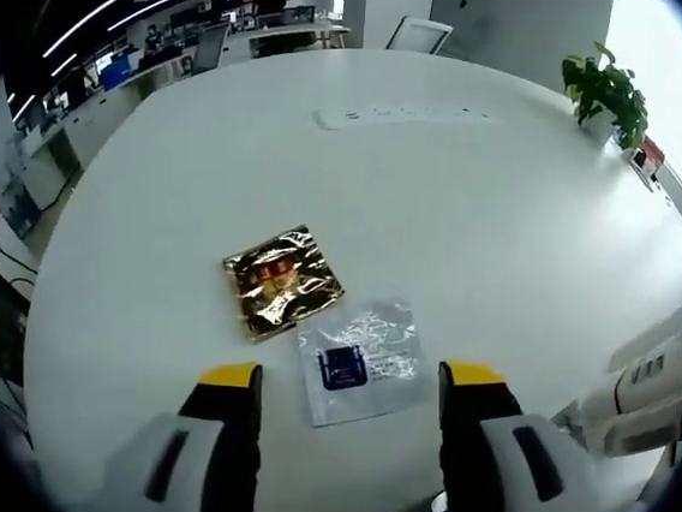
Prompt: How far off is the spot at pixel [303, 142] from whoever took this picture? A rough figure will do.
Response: About 25 centimeters

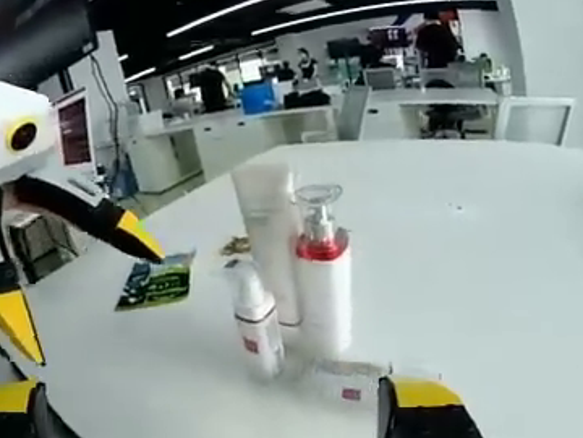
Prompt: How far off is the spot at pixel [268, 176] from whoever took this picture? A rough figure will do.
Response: About 28 centimeters

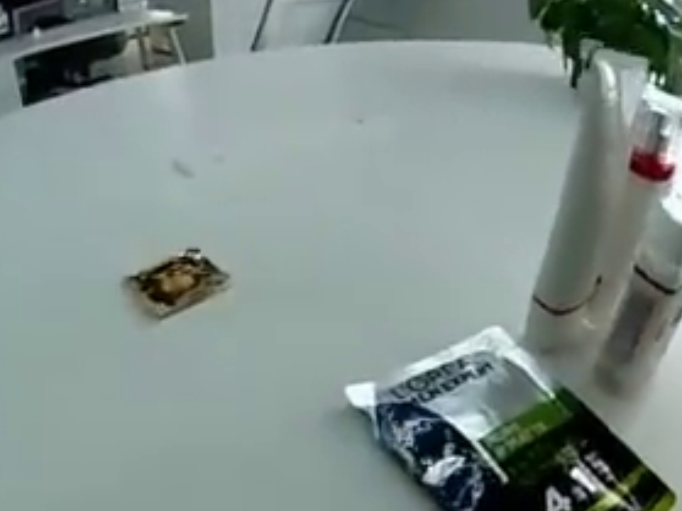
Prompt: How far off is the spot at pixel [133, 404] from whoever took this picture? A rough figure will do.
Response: About 26 centimeters

